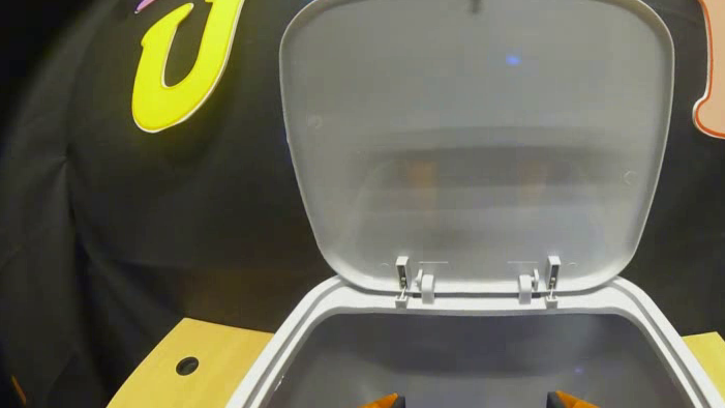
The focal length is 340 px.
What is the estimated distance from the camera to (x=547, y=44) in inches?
4.54

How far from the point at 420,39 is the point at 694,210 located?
0.424 m

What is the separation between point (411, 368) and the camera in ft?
0.672

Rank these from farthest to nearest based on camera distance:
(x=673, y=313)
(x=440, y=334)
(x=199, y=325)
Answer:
(x=199, y=325)
(x=673, y=313)
(x=440, y=334)

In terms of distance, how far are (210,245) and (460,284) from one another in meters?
0.458

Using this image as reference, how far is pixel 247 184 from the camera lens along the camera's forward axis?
1.442ft

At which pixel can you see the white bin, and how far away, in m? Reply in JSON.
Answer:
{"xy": [246, 384], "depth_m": 0.121}

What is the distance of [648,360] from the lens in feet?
0.318

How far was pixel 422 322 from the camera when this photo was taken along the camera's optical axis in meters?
0.182

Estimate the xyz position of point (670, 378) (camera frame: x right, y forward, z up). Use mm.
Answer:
(126, 75, -82)

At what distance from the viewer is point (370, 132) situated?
160 mm

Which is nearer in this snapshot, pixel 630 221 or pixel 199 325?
pixel 630 221

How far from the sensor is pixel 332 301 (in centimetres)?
19.0

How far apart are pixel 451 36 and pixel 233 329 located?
25.49 inches

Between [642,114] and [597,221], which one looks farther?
[597,221]

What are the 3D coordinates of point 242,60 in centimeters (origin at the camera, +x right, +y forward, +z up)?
(-17.9, 38.7, 21.9)

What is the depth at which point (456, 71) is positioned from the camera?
0.444 feet

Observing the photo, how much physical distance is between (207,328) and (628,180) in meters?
0.731
